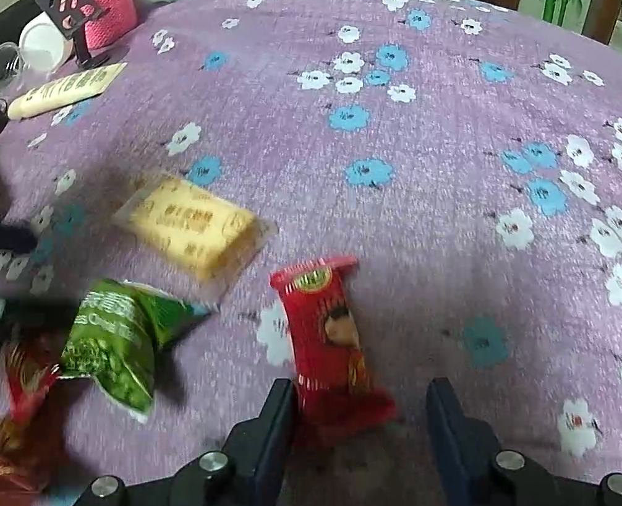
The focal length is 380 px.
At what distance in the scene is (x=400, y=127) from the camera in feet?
0.644

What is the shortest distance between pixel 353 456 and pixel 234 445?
1.89 inches

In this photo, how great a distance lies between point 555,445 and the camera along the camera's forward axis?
3.82 inches

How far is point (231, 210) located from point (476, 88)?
167mm

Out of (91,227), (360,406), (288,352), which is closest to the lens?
(360,406)

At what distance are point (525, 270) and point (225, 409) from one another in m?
0.128

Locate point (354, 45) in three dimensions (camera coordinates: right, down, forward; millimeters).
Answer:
(27, -155, 253)

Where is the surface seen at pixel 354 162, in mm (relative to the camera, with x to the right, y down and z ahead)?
(21, -45, 185)

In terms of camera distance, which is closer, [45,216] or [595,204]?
[595,204]

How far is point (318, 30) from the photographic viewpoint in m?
0.271

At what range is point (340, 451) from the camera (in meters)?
0.111

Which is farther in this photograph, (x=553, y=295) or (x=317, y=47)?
(x=317, y=47)

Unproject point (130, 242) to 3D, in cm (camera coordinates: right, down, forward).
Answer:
(-9.0, -0.7, 17.5)

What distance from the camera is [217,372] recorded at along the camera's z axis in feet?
0.434

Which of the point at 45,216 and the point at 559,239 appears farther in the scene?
the point at 45,216

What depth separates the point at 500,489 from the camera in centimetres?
5.8

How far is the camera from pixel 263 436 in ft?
0.267

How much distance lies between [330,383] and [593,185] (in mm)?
164

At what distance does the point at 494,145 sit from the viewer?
0.179 m

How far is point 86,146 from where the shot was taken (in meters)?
0.234

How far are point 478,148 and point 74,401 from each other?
0.742 feet

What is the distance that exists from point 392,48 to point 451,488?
0.269 meters

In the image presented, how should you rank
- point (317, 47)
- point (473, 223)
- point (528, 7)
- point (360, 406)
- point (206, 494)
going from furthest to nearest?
point (528, 7)
point (317, 47)
point (473, 223)
point (360, 406)
point (206, 494)
